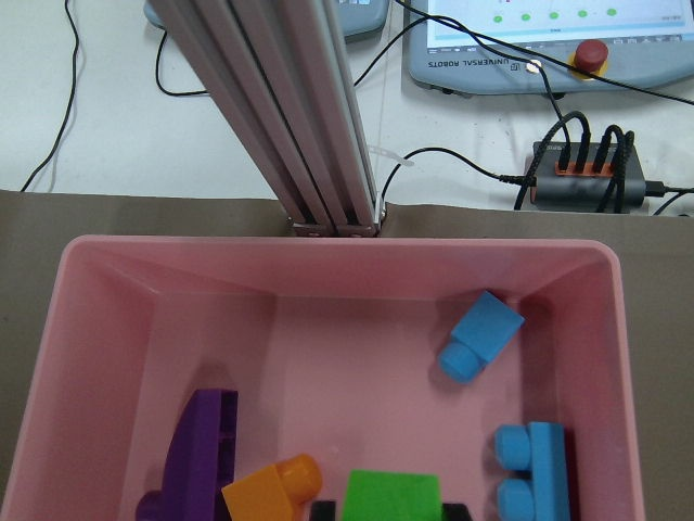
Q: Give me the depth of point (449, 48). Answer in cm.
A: Maybe 52.4 centimetres.
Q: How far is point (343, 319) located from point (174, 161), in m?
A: Around 0.317 metres.
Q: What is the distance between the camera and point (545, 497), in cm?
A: I'd say 29.1 centimetres.
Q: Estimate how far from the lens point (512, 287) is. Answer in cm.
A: It's roughly 33.1 centimetres from the lens.
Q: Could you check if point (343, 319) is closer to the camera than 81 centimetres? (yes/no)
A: yes
